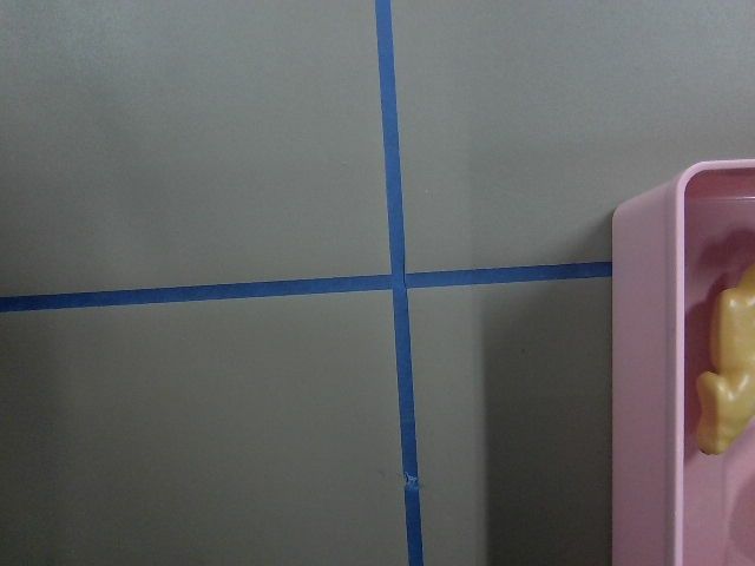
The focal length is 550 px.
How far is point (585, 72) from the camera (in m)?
0.367
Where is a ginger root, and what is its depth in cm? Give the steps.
Location: (731, 395)
Edges: (726, 289), (726, 448)
Span in pixels = 448 - 289 = 159 px
Physical span ≈ 10.0 cm
Distance from the camera = focal length × physical span / span in pixels = 550 × 10.0 / 159 = 34.6 cm
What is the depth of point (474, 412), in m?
0.386
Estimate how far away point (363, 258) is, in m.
0.383
